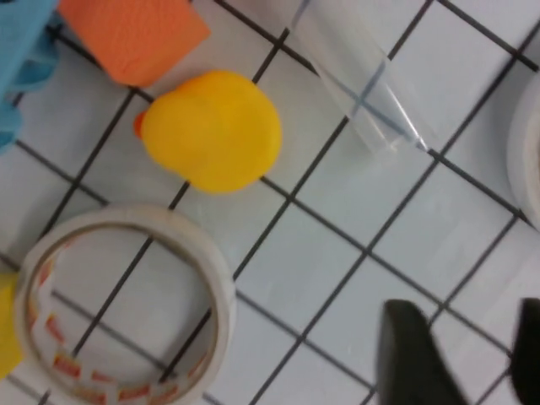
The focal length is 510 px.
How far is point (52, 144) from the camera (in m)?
0.229
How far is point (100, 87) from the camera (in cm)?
22.5
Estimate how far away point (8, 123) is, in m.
0.192
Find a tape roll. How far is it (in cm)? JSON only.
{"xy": [76, 381], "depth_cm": 22.9}
